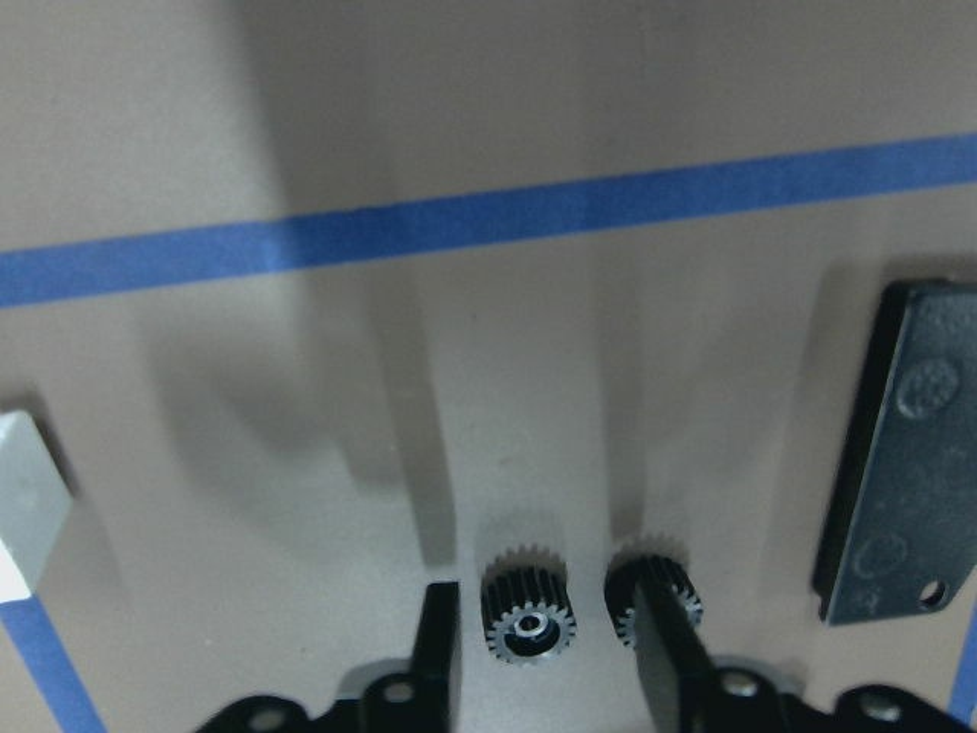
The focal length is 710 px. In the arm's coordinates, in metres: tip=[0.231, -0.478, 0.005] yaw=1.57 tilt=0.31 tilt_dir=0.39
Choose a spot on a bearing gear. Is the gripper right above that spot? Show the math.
Bearing gear: at (527, 619)
Where the gripper would land: (544, 610)
Offset right in the image ≈ -0.003 m
Offset up in the image ≈ -0.006 m
Image right, in the arm's axes = (cos(yaw), sin(yaw)) = (cos(1.57), sin(1.57)) = (0.001, 1.000)
Image up, in the arm's axes = (-sin(yaw), cos(yaw)) = (-1.000, 0.001)
Move = offset right × image right + offset up × image up = -0.003 × (0.001, 1.000) + (-0.006) × (-1.000, 0.001) = (0.006, -0.003) m
Goal = tip + move = (0.231, -0.478) + (0.006, -0.003) = (0.237, -0.481) m
Distance to move = √(0.006² + (-0.003)²) = 0.007 m
Lined up (within 0.02 m)? 0.007 < 0.02, so yes
